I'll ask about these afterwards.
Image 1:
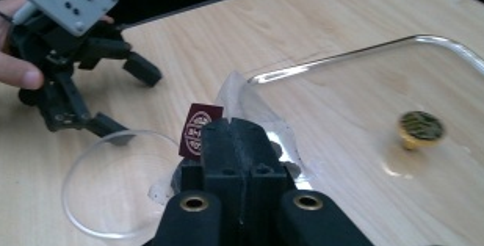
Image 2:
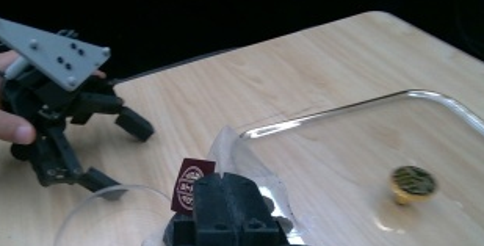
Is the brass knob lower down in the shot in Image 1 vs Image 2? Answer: No.
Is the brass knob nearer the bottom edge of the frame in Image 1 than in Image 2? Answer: No.
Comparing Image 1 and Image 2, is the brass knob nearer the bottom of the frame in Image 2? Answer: Yes.
